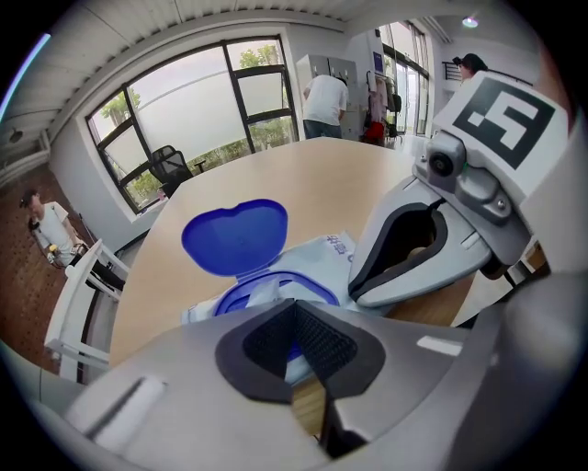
**The office chair — depth? No need to be exact.**
About 155 cm

**The point at (284, 117) or the point at (211, 197), farther from camera?**
The point at (284, 117)

**Work out how far the point at (398, 129) is from the camera's viewpoint. No need to be exact.**
About 367 cm

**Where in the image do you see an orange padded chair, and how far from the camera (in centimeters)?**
Not visible

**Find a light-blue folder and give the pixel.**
No light-blue folder visible

